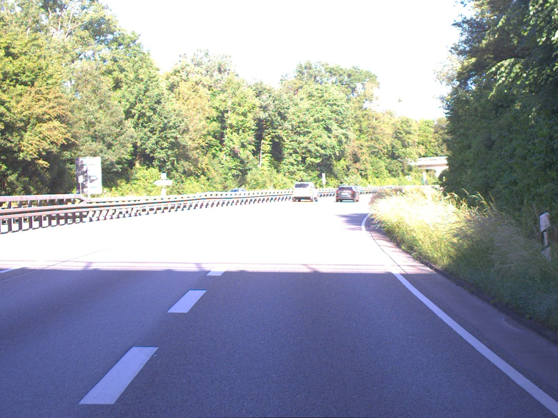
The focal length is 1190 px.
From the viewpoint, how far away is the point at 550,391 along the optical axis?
918cm

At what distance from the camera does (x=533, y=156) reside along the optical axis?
31498 millimetres

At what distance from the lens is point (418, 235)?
98.5 feet

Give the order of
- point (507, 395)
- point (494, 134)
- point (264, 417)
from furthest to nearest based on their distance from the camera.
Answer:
point (494, 134)
point (507, 395)
point (264, 417)

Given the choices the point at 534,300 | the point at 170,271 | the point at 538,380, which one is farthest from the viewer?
the point at 170,271

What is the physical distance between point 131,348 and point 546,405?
4.28 m

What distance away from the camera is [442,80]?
240 ft

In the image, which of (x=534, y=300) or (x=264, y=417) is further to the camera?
(x=534, y=300)

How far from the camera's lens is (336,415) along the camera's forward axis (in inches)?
319

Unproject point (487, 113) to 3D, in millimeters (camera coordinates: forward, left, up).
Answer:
(52366, -9168, 4177)

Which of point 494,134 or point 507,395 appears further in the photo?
point 494,134

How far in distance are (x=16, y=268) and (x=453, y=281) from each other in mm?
7675

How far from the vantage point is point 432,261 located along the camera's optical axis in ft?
79.6

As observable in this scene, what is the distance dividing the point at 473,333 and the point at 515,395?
11.9 feet

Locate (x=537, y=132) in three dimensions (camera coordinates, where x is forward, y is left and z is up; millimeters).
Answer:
(31795, -6898, 2033)

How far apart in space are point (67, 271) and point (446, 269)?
22.2 feet

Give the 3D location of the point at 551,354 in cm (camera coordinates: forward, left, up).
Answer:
(1116, -255, -135)

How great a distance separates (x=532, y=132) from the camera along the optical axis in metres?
32.1

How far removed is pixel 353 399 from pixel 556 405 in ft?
4.74

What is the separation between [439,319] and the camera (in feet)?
45.5

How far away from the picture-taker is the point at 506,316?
14320mm

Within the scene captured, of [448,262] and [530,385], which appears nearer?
[530,385]

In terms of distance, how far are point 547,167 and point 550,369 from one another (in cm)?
1914
